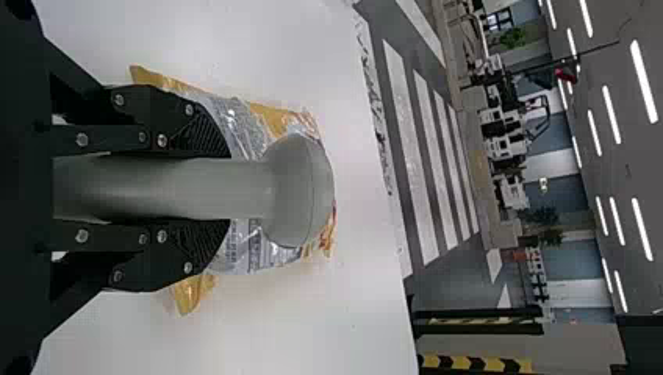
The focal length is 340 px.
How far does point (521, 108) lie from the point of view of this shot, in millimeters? 9389 millimeters
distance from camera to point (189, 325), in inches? 11 inches
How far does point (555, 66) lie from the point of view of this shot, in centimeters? 554 centimeters
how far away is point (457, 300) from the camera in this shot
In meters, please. 3.91 meters
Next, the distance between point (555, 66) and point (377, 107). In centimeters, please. 440 centimeters
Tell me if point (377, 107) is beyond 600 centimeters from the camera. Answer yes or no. no
